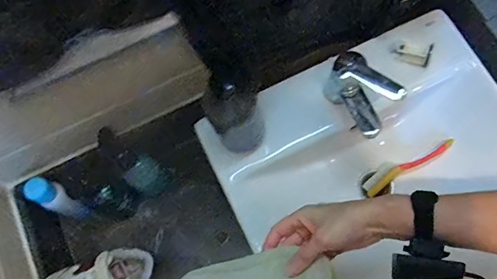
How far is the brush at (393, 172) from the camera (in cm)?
71.9
